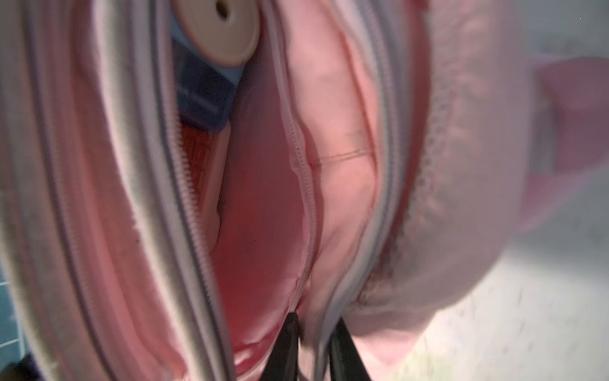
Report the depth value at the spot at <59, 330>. 6.2 centimetres
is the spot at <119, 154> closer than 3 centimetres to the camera nope
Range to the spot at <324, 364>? 7.7 centimetres
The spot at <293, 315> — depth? 8.7 centimetres
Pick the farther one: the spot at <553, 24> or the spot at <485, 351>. the spot at <485, 351>
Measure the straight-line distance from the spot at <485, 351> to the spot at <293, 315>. 10.9 centimetres
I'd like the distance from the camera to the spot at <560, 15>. 9.0 centimetres
